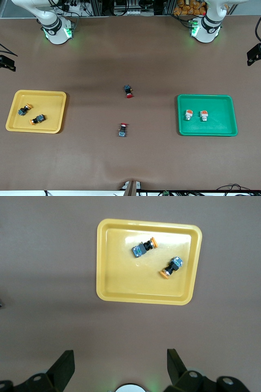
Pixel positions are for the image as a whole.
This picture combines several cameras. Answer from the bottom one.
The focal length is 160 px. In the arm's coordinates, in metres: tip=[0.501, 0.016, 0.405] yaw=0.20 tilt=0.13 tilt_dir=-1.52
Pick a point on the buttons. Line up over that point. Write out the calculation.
Buttons: pixel (143, 246)
Going straight down, the gripper lands at: (129, 283)
Error right in the picture ≈ 0.050 m
Error up in the picture ≈ 0.124 m
Picture right, in the arm's axes = (cos(yaw), sin(yaw)) = (cos(0.20), sin(0.20)) = (0.980, 0.199)
Picture up, in the arm's axes = (-sin(yaw), cos(yaw)) = (-0.199, 0.980)
Move = error right * picture right + error up * picture up = 0.050 * (0.980, 0.199) + 0.124 * (-0.199, 0.980) = (0.024, 0.131) m
Target = tip + move = (0.501, 0.016) + (0.024, 0.131) = (0.525, 0.147) m
Length of the move = sqrt(0.024^2 + 0.131^2) = 0.133 m
Lined up to begin with (within 0.02 m)? 0.133 >= 0.02, so no
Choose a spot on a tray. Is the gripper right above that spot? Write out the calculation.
Tray: pixel (118, 273)
Going straight down, the gripper lands at: (129, 283)
Error right in the picture ≈ -0.036 m
Error up in the picture ≈ 0.036 m
Picture right, in the arm's axes = (cos(yaw), sin(yaw)) = (cos(0.20), sin(0.20)) = (0.980, 0.199)
Picture up, in the arm's axes = (-sin(yaw), cos(yaw)) = (-0.199, 0.980)
Move = error right * picture right + error up * picture up = -0.036 * (0.980, 0.199) + 0.036 * (-0.199, 0.980) = (-0.042, 0.028) m
Target = tip + move = (0.501, 0.016) + (-0.042, 0.028) = (0.459, 0.044) m
Length of the move = sqrt((-0.042)^2 + 0.028^2) = 0.050 m
Lined up (within 0.02 m)? 0.050 >= 0.02, so no
